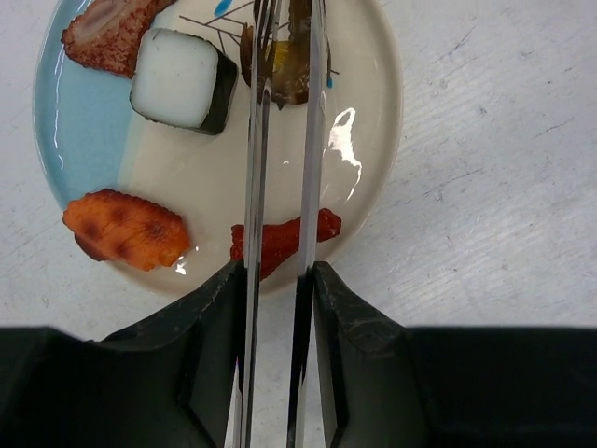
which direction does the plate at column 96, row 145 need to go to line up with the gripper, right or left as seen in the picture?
right
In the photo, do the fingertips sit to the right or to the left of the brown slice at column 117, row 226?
right
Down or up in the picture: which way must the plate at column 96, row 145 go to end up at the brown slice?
down
